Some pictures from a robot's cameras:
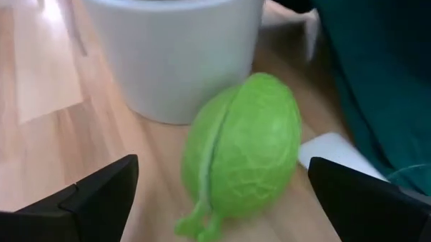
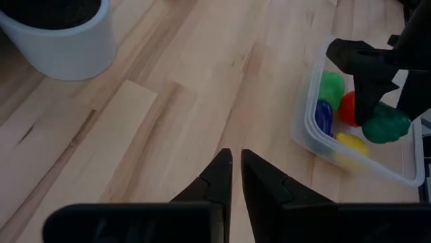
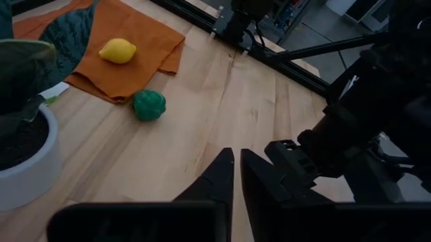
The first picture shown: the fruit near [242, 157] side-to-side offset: right: 0.5 cm
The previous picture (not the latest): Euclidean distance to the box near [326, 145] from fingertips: 17.7 cm
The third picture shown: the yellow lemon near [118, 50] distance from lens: 37.6 cm
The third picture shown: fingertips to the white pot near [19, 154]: 19.9 cm
